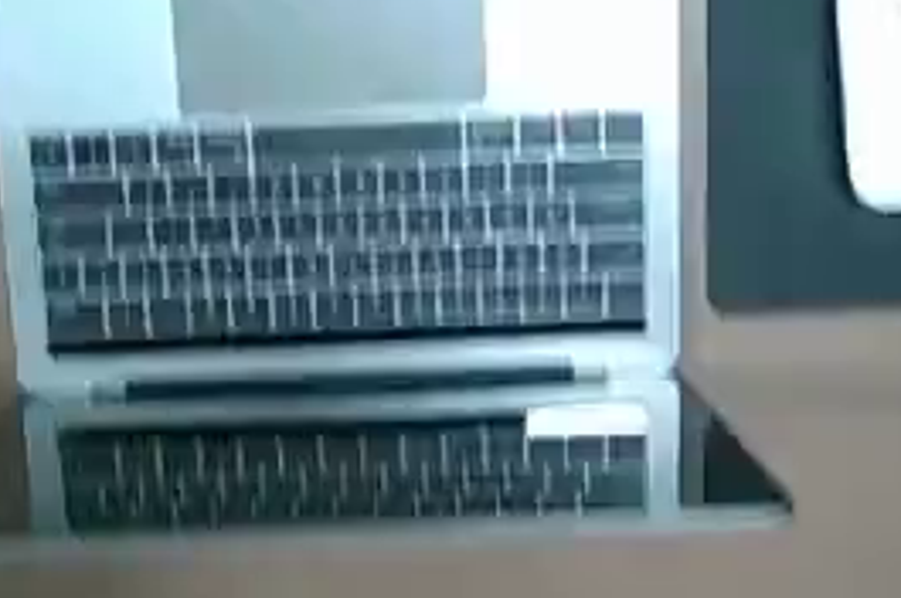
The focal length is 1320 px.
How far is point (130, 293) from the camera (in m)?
0.605
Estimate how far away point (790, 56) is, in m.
0.585
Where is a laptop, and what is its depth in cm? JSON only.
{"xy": [338, 168], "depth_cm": 59.3}
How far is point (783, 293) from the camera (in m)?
0.607
